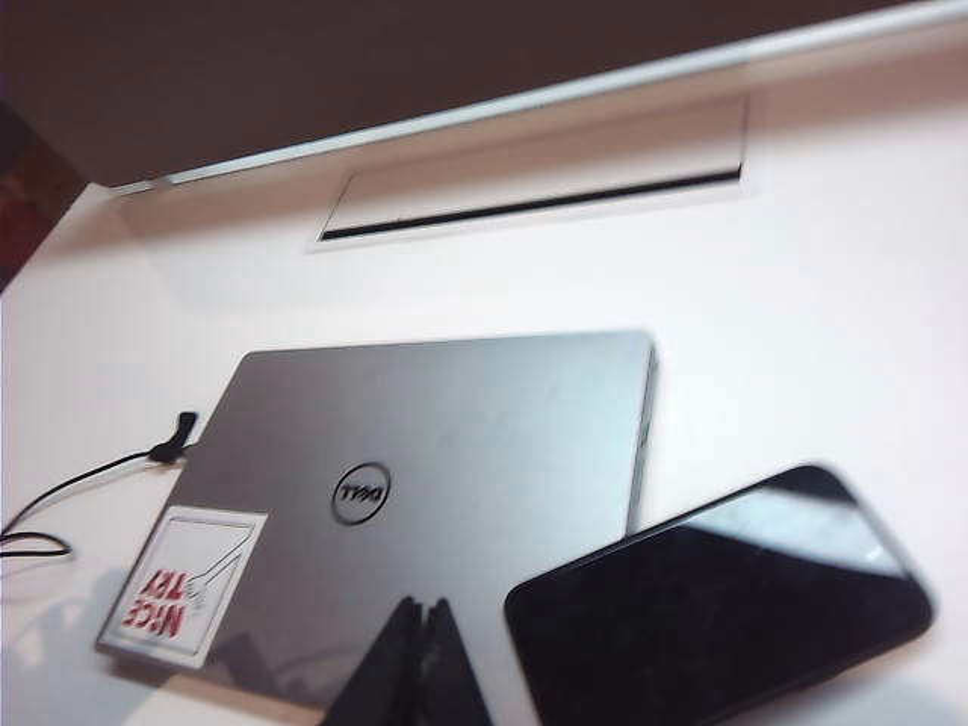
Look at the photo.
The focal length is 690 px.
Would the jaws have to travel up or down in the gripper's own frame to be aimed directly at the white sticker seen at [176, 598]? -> To aim directly at the white sticker seen at [176, 598], the end effector must shift, in its own frame, down.
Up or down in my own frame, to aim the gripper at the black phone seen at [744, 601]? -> In the end effector's frame, pointing straight at the black phone seen at [744, 601] requires the gripper to move down.
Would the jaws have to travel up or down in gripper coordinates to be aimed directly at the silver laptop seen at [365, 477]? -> For pointing at the silver laptop seen at [365, 477], the required vertical shift in the gripper frame is down.
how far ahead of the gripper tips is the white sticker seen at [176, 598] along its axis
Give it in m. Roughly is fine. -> The forward offset of the white sticker seen at [176, 598] from the gripper's fingertips along the gripper's pointing direction is 0.22 m.
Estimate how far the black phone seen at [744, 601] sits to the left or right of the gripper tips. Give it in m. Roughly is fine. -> The arm's lateral step to align the jaws with the black phone seen at [744, 601] is 0.11 m right.
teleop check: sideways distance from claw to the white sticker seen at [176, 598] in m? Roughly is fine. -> The lateral shift required before the jaws line up with the white sticker seen at [176, 598] is 0.19 m left.
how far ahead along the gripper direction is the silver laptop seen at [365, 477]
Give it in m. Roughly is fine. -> The fingertips would draw level with the silver laptop seen at [365, 477] after a forward move of 0.25 m.
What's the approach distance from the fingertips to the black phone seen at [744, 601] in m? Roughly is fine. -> Moving straight along its axis, the tool tip reaches the level of the black phone seen at [744, 601] after 0.13 m.
